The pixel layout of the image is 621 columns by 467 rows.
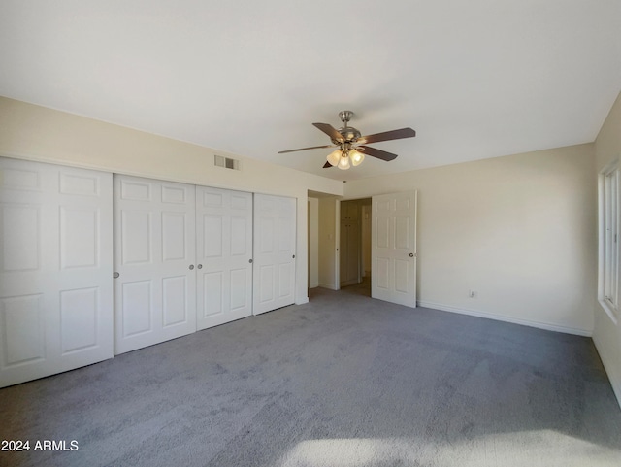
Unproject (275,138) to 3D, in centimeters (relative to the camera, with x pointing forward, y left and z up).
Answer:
(315, 42, 114)

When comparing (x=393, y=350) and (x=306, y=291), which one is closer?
(x=393, y=350)

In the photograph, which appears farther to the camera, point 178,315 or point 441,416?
point 178,315

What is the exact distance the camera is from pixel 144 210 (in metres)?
3.00

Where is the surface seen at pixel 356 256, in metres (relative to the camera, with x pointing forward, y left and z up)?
(6.87, -1.20, -0.61)

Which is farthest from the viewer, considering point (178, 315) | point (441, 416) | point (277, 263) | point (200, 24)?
point (277, 263)

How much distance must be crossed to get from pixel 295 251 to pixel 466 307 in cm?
294

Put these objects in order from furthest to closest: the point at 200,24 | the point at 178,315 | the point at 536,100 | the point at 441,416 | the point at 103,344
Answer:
the point at 178,315, the point at 103,344, the point at 536,100, the point at 441,416, the point at 200,24

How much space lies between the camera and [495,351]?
2910 millimetres

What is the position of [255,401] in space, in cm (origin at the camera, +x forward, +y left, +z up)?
(207, 43, -132)

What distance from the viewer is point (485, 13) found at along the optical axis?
1.37 metres

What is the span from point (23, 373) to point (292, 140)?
340cm

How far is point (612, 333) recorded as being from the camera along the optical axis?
237cm

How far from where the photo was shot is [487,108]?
7.85ft

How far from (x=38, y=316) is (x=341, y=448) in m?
2.79

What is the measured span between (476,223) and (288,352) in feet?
11.2

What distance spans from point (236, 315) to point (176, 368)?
1378 millimetres

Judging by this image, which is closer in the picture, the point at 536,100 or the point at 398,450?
the point at 398,450

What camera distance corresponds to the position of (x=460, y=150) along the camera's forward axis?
3.66 m

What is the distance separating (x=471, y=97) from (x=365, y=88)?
92 centimetres

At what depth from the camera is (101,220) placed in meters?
2.66

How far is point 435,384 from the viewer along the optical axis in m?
2.28

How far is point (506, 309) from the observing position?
3879 millimetres
